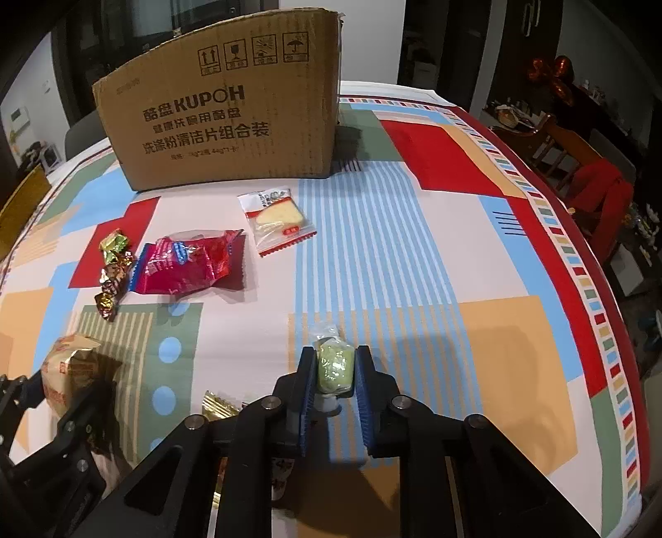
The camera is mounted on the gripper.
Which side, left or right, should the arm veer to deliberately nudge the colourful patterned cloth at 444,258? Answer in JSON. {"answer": "right"}
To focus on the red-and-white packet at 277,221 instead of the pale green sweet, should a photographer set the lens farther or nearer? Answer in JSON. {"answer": "farther"}
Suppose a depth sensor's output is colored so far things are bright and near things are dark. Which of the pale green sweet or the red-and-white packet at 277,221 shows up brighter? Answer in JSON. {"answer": "the red-and-white packet"}
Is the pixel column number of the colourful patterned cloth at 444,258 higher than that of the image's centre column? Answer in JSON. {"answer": "yes"}
